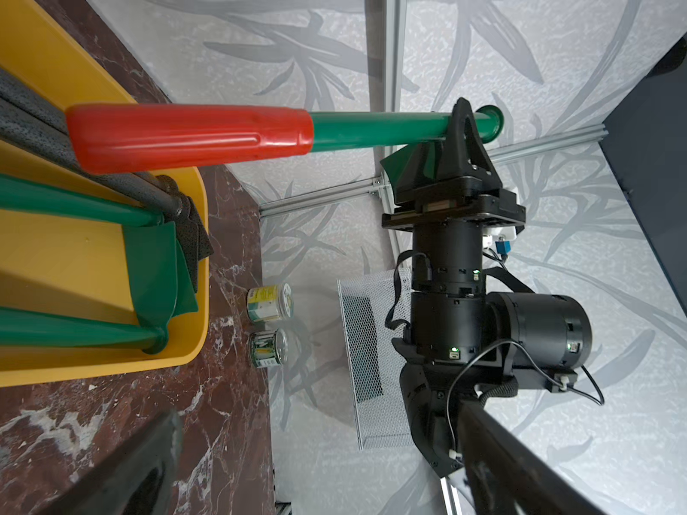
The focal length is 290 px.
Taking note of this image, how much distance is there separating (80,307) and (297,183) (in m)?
0.631

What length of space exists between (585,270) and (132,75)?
1.001 meters

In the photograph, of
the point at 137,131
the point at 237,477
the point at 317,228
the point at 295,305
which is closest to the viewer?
the point at 137,131

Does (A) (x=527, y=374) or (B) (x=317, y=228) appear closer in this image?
(A) (x=527, y=374)

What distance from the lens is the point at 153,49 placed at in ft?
1.398

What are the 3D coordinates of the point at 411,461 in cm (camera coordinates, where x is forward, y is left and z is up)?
(68.8, -15.3, -44.3)

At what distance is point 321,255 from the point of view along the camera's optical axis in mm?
853

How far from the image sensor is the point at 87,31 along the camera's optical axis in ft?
1.045

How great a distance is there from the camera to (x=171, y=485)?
8.6 cm

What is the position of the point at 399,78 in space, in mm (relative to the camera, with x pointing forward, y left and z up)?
(524, -96, 299)

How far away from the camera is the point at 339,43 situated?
487 millimetres

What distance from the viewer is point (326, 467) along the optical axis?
2.311ft

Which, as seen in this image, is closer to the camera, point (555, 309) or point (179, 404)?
point (555, 309)

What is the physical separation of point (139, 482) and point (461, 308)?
219 mm

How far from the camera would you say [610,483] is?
645 millimetres

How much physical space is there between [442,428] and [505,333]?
0.278 feet

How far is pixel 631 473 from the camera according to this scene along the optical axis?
0.647 m
